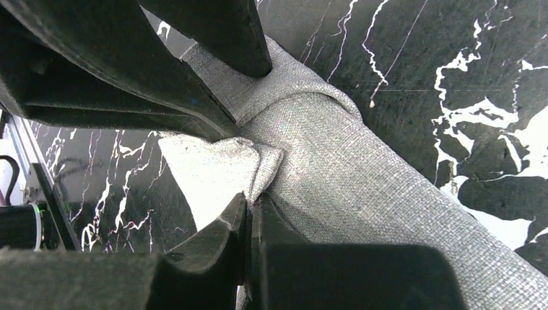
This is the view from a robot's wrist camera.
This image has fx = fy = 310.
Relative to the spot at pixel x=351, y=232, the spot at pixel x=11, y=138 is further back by 15.4 inches.
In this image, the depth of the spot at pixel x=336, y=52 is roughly 5.5 inches.
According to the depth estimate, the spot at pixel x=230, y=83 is 6.0 inches from the camera.
